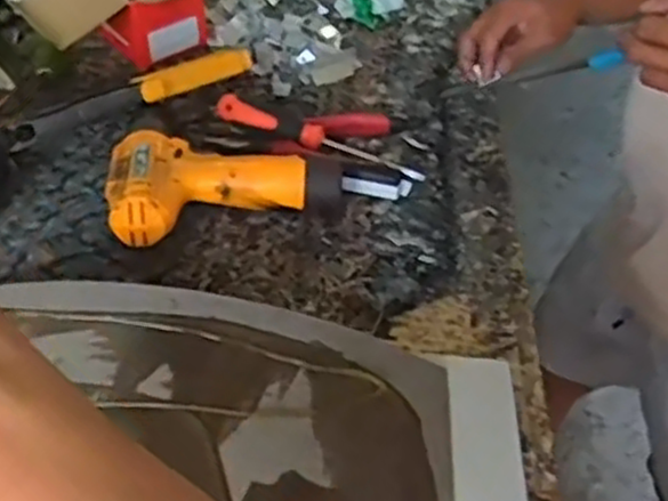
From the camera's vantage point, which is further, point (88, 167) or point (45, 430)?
point (88, 167)

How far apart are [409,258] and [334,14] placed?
16.88 inches

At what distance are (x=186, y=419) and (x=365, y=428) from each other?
0.11 metres

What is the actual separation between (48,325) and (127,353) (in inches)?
2.37

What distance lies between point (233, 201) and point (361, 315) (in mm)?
153

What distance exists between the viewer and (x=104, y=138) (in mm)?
812

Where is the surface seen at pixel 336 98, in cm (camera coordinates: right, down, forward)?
(0.1, -16.3, 88.5)

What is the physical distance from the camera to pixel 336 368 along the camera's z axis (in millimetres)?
554

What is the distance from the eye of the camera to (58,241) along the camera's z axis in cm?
69.1

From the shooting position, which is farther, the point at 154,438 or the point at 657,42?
the point at 657,42

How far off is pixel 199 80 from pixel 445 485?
1.488ft

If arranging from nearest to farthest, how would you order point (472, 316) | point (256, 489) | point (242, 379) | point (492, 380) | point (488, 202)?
point (256, 489) → point (242, 379) → point (492, 380) → point (472, 316) → point (488, 202)

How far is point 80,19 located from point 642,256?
2.001ft

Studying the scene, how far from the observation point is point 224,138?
80.2cm

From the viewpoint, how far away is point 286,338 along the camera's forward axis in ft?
1.82

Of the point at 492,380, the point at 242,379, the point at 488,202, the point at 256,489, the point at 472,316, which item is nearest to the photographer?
the point at 256,489

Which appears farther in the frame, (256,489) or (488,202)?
(488,202)

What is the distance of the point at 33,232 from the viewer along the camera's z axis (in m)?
0.70

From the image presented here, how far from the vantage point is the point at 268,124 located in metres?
0.77

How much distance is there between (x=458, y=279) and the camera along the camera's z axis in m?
0.70

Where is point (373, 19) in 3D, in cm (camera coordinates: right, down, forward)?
(4.7, -27.9, 99.8)

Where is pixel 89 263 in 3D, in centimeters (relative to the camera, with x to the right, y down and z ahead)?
(-20.3, 1.1, 67.4)

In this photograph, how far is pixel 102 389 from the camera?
1.647 ft
